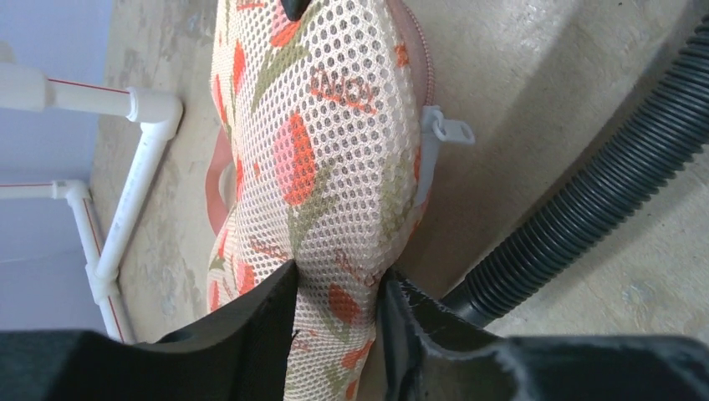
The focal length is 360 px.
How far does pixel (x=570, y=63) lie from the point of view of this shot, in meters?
0.150m

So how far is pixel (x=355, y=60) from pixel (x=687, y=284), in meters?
0.145m

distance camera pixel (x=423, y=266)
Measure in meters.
0.204m

